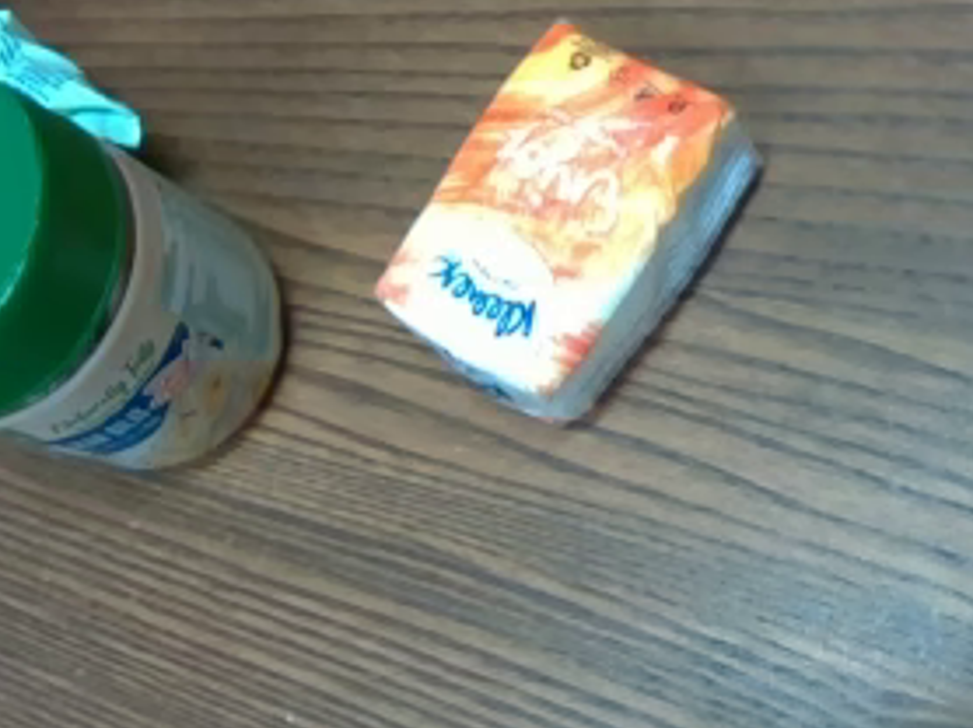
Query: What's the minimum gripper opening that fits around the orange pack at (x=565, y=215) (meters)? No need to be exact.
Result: 0.06 meters.
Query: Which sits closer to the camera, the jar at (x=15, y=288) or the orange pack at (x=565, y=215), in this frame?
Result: The jar.
